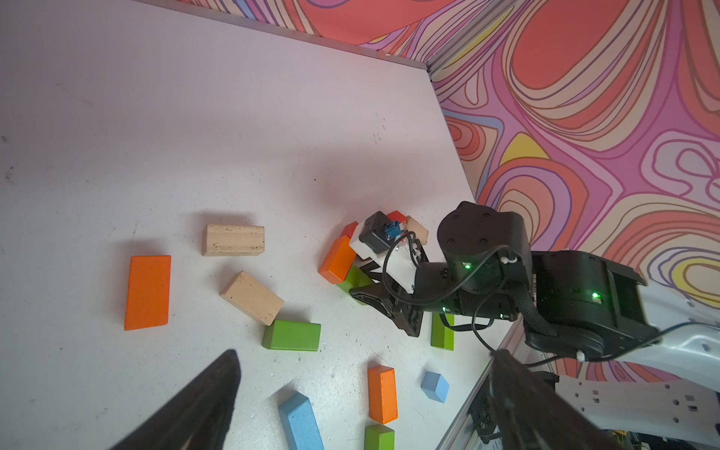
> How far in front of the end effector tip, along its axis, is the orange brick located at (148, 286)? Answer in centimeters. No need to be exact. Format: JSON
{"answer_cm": 11}
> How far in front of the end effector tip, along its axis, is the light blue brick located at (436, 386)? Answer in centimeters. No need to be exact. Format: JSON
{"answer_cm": 19}
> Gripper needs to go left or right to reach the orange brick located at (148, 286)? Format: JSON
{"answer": "left"}
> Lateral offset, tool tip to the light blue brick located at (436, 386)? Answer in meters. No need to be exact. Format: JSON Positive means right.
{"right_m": 0.12}
